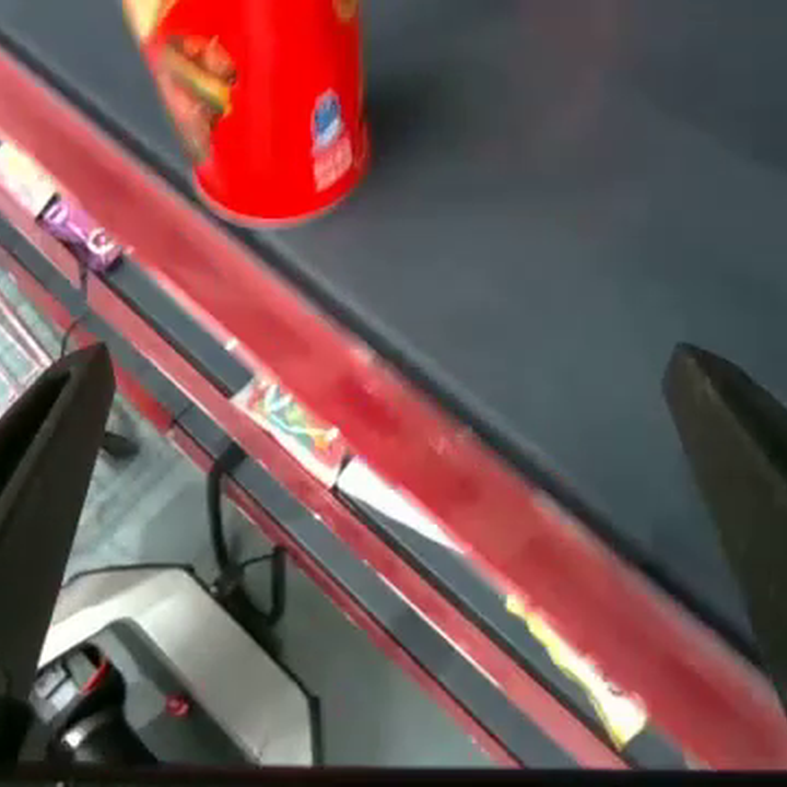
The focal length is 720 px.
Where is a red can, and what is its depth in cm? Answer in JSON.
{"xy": [252, 57], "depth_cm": 18.4}
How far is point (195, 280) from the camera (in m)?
0.27
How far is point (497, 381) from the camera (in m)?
0.22
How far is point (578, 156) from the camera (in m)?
0.25
